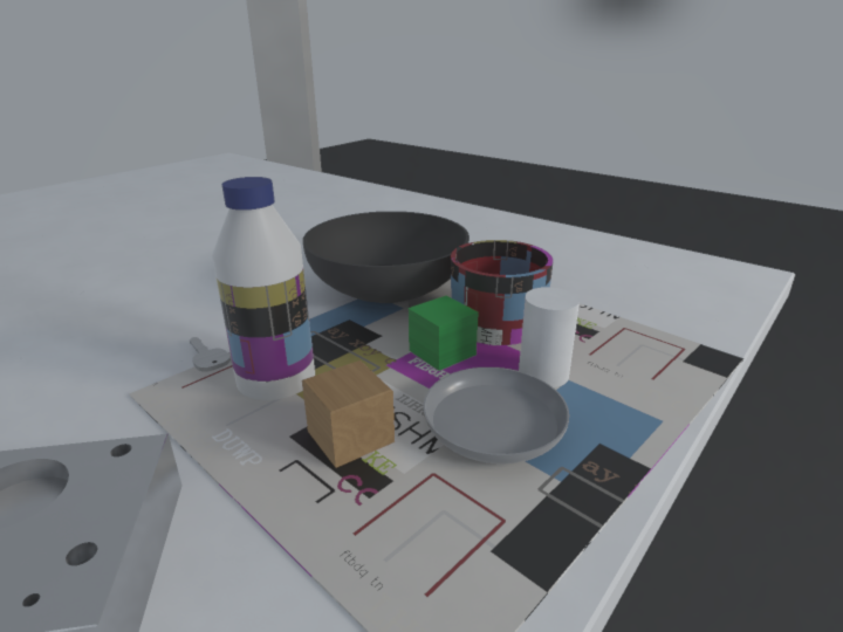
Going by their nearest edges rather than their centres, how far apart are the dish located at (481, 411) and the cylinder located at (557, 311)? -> Around 9 millimeters.
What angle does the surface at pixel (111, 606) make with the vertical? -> Around 1°.
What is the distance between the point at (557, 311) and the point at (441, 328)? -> Around 83 millimeters.
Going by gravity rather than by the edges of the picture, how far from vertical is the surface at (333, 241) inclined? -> Around 25°.
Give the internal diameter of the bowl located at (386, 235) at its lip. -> Around 148 millimeters.
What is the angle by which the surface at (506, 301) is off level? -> Around 88°.
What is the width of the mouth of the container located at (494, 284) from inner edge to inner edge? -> Around 74 millimeters.
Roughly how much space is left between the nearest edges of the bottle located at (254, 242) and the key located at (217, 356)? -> Around 17 millimeters.
